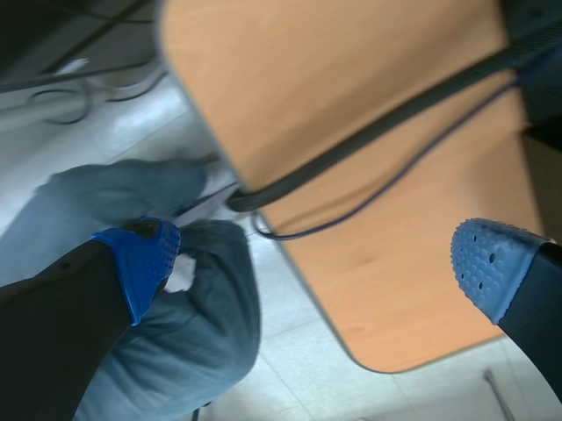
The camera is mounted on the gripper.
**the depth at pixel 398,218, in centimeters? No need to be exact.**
33

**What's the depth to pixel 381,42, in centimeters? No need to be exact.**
26

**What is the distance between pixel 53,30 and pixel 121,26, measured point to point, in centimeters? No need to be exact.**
12

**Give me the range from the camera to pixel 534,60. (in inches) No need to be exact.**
10

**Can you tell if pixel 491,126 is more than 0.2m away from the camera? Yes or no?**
Yes.

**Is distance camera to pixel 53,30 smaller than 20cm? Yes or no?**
No.

